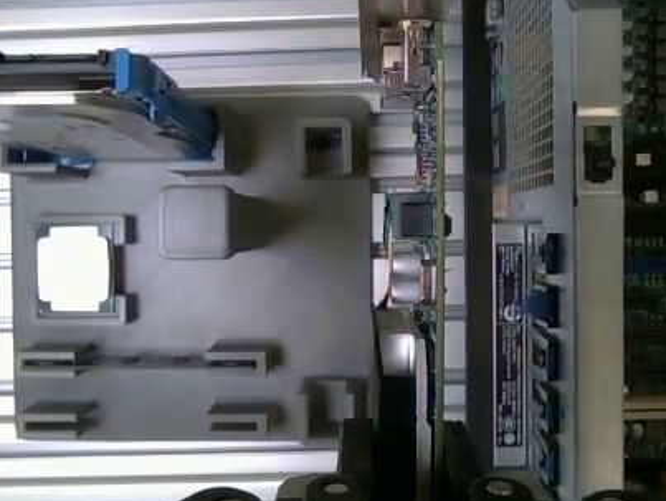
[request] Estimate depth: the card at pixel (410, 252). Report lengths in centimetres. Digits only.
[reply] 16.5
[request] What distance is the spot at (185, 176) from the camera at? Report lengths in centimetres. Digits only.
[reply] 39.1
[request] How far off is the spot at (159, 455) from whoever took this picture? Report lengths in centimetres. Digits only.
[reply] 40.9
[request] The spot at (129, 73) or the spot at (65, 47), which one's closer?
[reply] spot at (129, 73)
